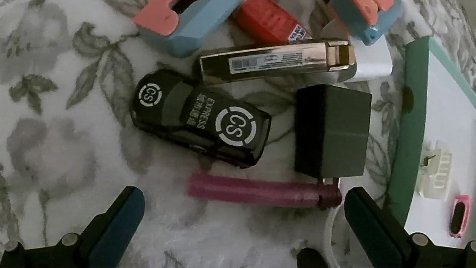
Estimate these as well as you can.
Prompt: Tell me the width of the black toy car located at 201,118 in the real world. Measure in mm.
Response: 31 millimetres.

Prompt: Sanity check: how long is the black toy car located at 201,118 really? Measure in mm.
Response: 69 millimetres.

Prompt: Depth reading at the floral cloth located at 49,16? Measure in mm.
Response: 103 millimetres.

